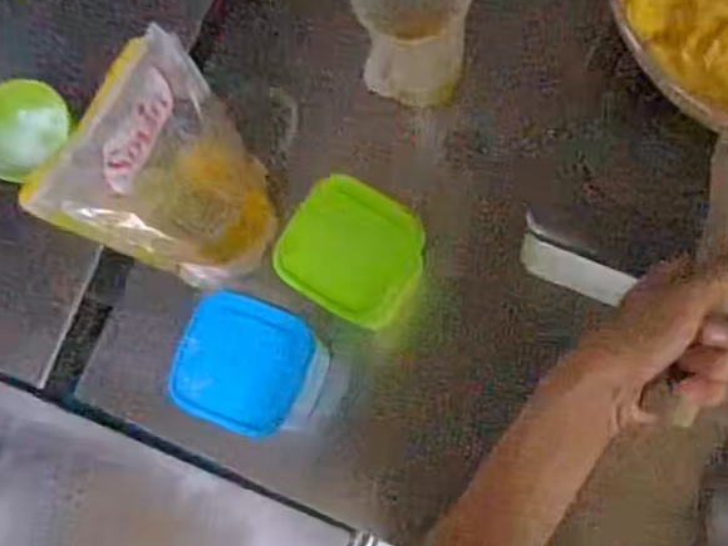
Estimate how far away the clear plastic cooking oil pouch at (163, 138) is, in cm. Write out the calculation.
Endpoints: (84, 113), (268, 247)
Physical size ≈ 17.0 cm
Size in the image = √((268 − 84)² + (247 − 113)²) = 228 px
Focal length ≈ 770 px
Distance = focal length × physical size / size in the image = 770 × 17.0 / 228 = 57.4 cm
